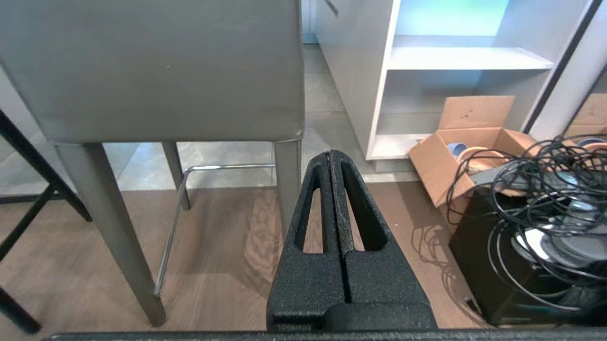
When you look at this photo, can you tell me which of the two, the spot at pixel (547, 169) or the spot at pixel (317, 123), is positioned farther away from the camera that took it? -> The spot at pixel (317, 123).
When you look at this photo, can you tell me which of the two, the spot at pixel (85, 120) or the spot at pixel (412, 87), is positioned farther away from the camera that took it? -> The spot at pixel (412, 87).
When you look at this photo, can you tell me which of the two, the spot at pixel (412, 113) or the spot at pixel (396, 201), is positioned farther away from the camera that took it? -> The spot at pixel (412, 113).
What is the distance between the camera and the spot at pixel (373, 159)? A rough figure will do. -> Approximately 125 cm.
Roughly how far is the spot at pixel (412, 87) from the spot at pixel (317, 123) in the actual scene? A rough figure will do. -> Approximately 48 cm.
Any idea how far the spot at pixel (85, 120) is from the spot at pixel (396, 201)? A rough figure will do. -> Approximately 97 cm.
I'd like to know the distance between the spot at pixel (412, 113) and the spot at pixel (373, 159). A rough figure will do. -> Approximately 34 cm.
